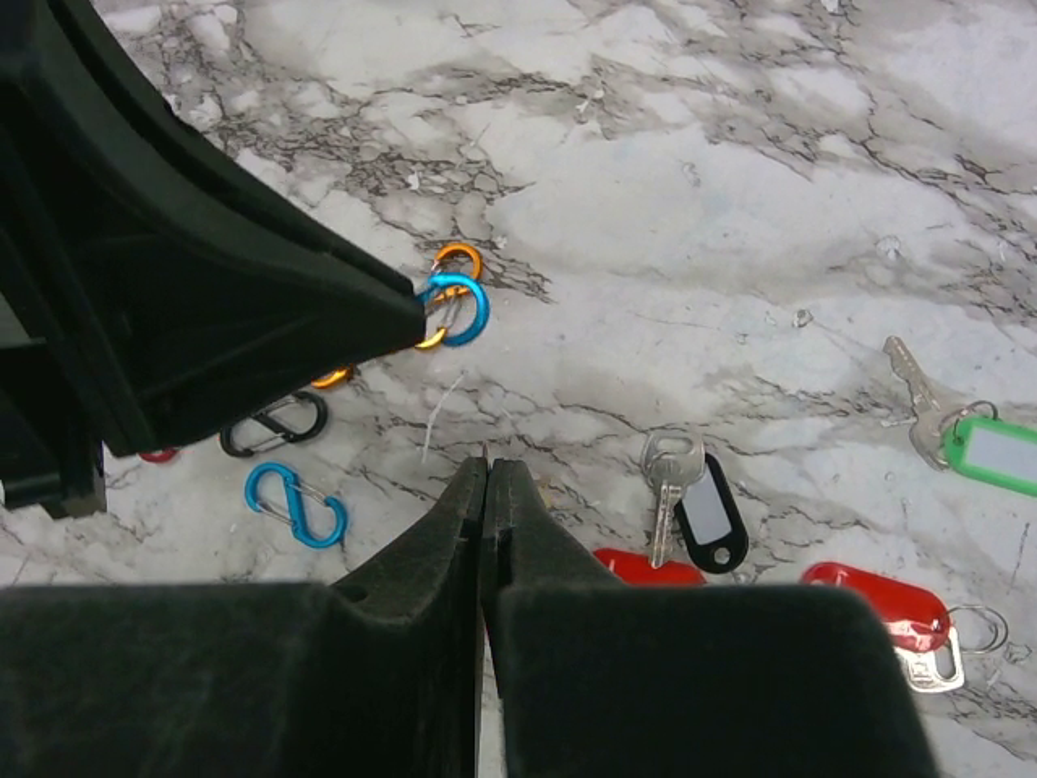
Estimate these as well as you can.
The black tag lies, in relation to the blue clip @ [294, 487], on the right side of it in the image.
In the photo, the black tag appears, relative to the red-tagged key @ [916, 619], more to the left.
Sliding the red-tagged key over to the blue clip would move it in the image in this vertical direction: up.
